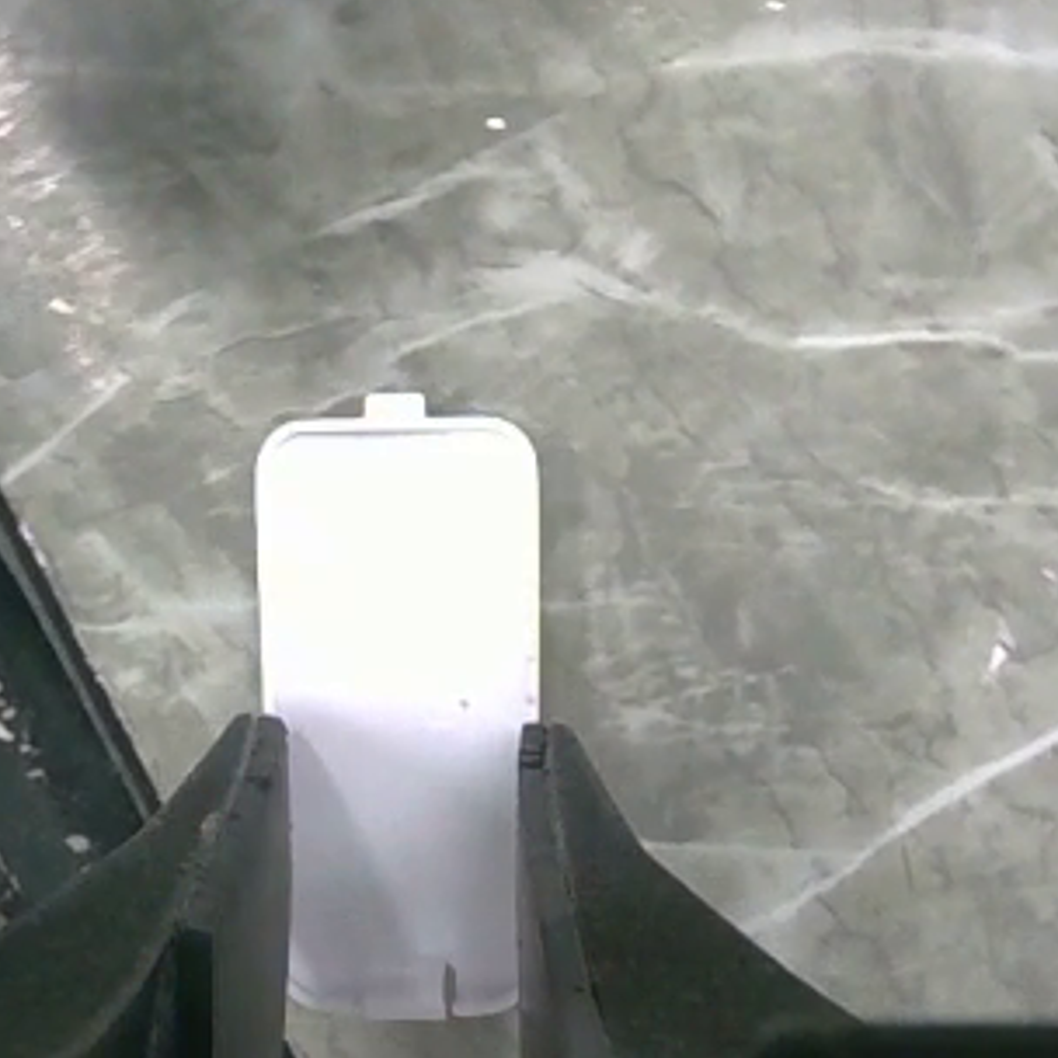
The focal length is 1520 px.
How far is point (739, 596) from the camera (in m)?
0.159
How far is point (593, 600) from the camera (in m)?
0.160
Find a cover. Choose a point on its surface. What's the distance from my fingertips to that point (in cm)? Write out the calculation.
Where the fingertips would meet: pixel (407, 747), depth ≈ 14.9 cm
Cover: pixel (398, 617), depth ≈ 15.1 cm
Ahead = object depth - fingertip depth = 15.1 - 14.9 = 0.2 cm
Right of the fingertips ≈ -0.1 cm
Down from the fingertips ≈ -1.3 cm
Total distance = √(ahead² + right² + down²) = √(0.2² + (-0.1)² + (-1.3)²) = 1.3 cm
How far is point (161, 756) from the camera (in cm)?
16.6
